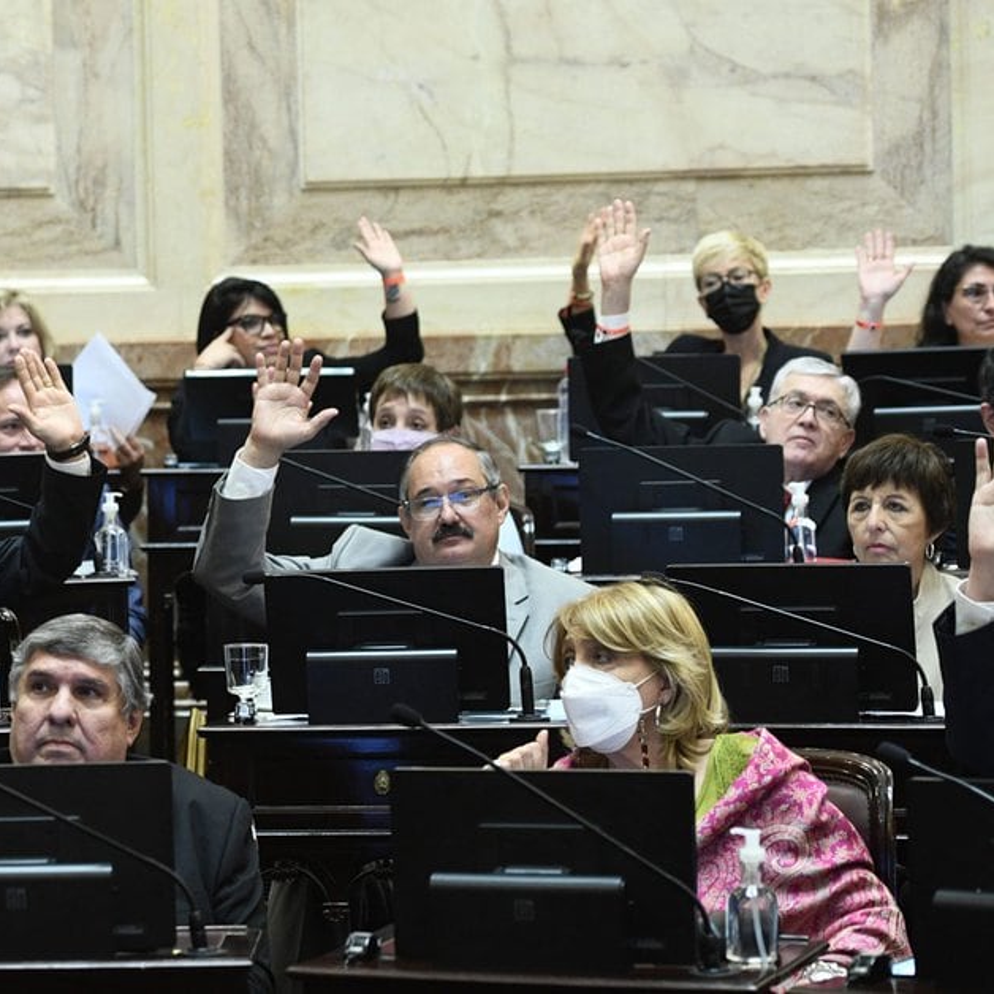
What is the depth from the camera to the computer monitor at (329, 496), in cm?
1262.5
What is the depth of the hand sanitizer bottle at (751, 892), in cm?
727.3
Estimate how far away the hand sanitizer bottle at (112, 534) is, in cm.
1358.6
